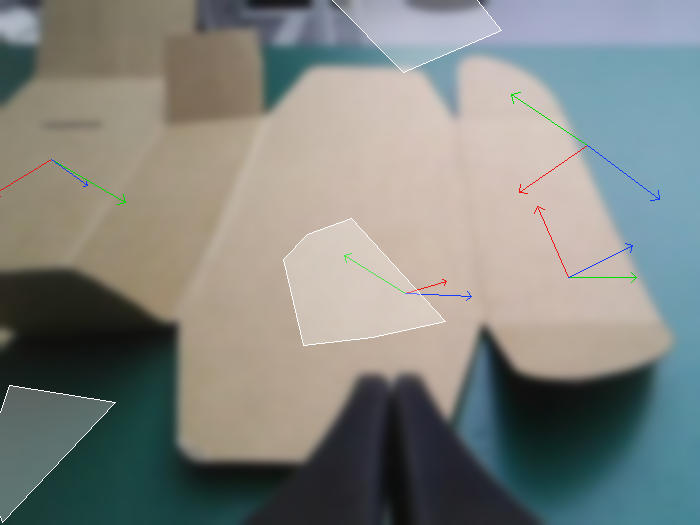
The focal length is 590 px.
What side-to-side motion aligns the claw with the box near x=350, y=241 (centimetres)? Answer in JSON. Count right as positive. {"right_cm": -2.6}
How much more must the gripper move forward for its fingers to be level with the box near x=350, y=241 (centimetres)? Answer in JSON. {"answer_cm": 29.7}
